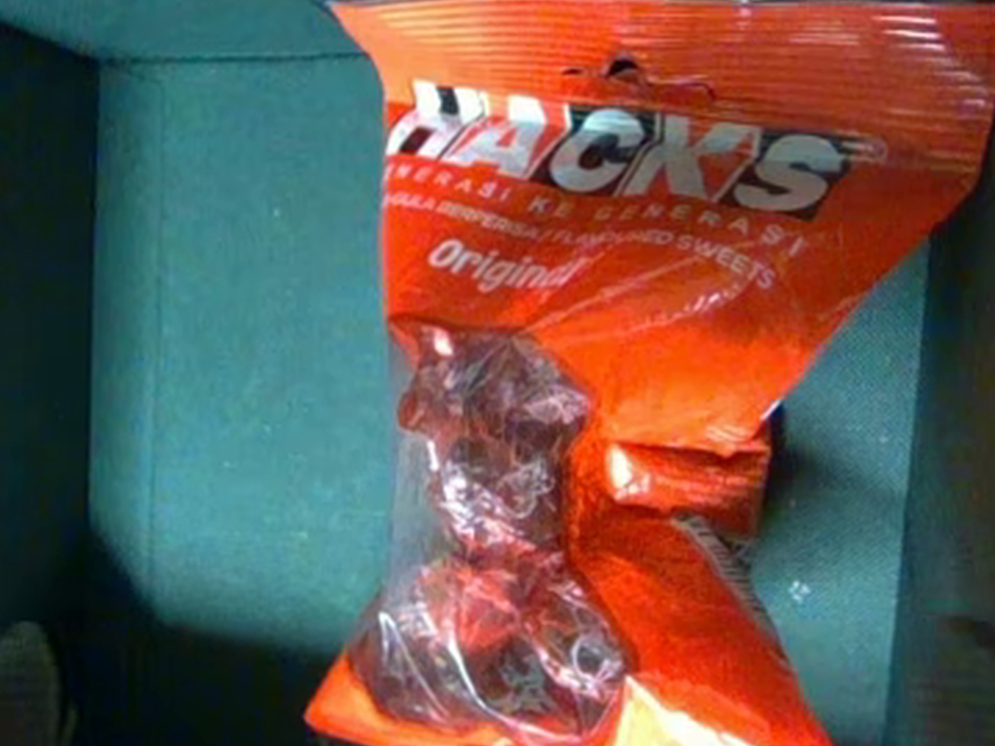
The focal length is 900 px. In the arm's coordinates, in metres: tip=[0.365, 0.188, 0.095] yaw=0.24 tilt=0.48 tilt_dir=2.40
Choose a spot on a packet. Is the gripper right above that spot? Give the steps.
Packet: at (622, 422)
Where the gripper would land: (565, 569)
Offset right in the image ≈ 0.008 m
Offset up in the image ≈ 0.023 m
Image right, in the arm's axes = (cos(yaw), sin(yaw)) = (cos(0.24), sin(0.24)) = (0.971, 0.238)
Image up, in the arm's axes = (-sin(yaw), cos(yaw)) = (-0.238, 0.971)
Move = offset right × image right + offset up × image up = 0.008 × (0.971, 0.238) + 0.023 × (-0.238, 0.971) = (0.002, 0.024) m
Target = tip + move = (0.365, 0.188) + (0.002, 0.024) = (0.367, 0.212) m
Distance to move = √(0.002² + 0.024²) = 0.024 m
Lined up (within 0.02 m)? 0.024 ≥ 0.02, so no
